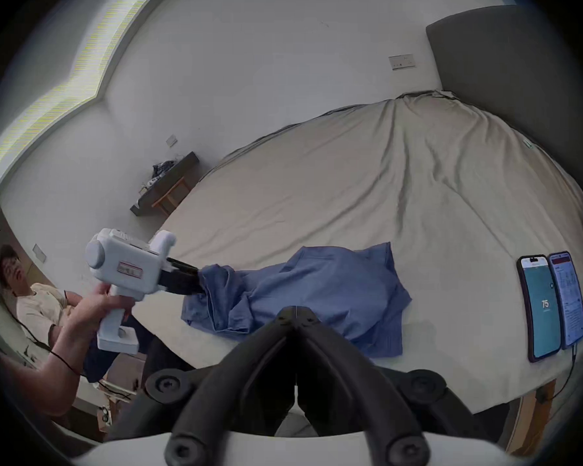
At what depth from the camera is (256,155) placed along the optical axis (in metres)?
1.081

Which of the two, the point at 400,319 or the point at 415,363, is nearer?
the point at 415,363

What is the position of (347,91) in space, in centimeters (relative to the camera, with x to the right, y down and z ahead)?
(38.3, -98.3, 100.5)

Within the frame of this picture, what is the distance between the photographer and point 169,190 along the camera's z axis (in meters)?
1.411

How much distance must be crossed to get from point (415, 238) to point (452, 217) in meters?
0.091

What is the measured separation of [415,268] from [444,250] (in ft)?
0.196

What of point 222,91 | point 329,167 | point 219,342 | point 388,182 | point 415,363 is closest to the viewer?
point 415,363

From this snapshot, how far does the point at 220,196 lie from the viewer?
2.737ft

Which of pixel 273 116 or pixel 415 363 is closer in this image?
pixel 415 363

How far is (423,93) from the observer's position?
2.630ft

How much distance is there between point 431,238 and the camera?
0.246 metres

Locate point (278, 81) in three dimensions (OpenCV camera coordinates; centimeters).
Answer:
(-9.9, -109.5, 104.9)

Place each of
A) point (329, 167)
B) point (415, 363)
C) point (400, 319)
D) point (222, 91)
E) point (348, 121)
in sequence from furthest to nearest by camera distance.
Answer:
1. point (222, 91)
2. point (348, 121)
3. point (329, 167)
4. point (400, 319)
5. point (415, 363)

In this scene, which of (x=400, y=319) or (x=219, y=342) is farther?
(x=219, y=342)

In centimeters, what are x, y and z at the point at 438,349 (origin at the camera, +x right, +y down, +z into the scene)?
(17.3, 13.8, 14.5)

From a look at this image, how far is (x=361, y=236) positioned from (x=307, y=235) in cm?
11.2

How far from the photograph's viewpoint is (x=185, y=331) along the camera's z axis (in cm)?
33.7

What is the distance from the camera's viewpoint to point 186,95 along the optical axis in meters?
1.198

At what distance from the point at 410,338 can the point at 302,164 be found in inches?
24.54

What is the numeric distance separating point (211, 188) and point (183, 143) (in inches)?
44.79

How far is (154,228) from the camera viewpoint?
2009 millimetres

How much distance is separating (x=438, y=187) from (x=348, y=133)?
1.736 feet

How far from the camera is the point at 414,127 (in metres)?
0.517
